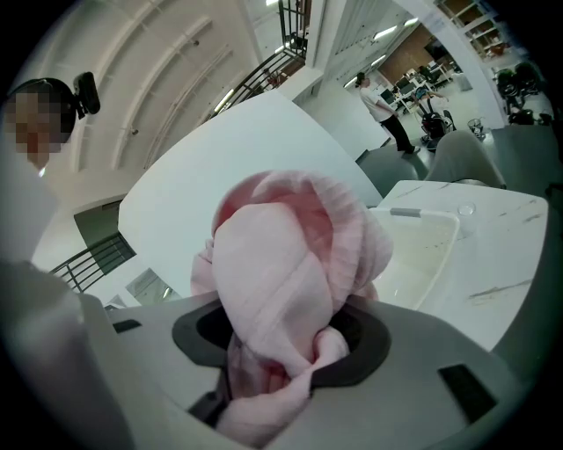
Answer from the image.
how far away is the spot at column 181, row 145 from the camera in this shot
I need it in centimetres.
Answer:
145.9
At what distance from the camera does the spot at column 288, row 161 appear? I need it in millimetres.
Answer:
1431
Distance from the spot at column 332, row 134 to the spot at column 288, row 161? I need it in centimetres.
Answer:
357.3
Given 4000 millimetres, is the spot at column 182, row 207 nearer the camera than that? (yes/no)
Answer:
yes
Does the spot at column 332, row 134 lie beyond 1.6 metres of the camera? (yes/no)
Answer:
yes
